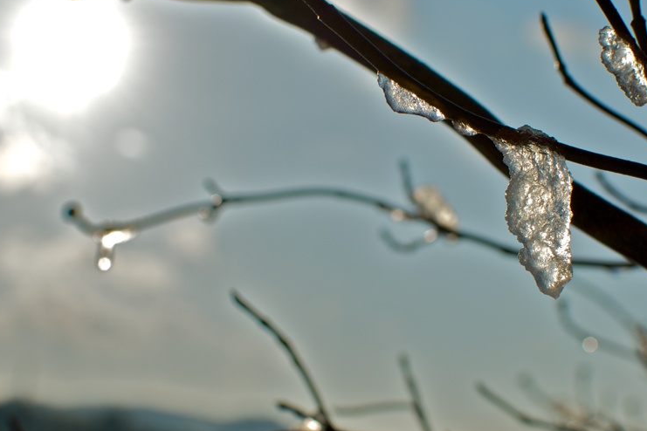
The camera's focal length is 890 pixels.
The camera sees the ice chunk on branch at (540, 209) at a depth of 26.0 cm.
The Euclidean distance from the ice chunk on branch at (540, 209) to the bare branch at (291, 355) measures 17.0 cm.
From the lens, the bare branch at (291, 355) is about 39.6 cm away.
Along the camera's viewing axis, the spot at (523, 186) is 25.8 cm out.
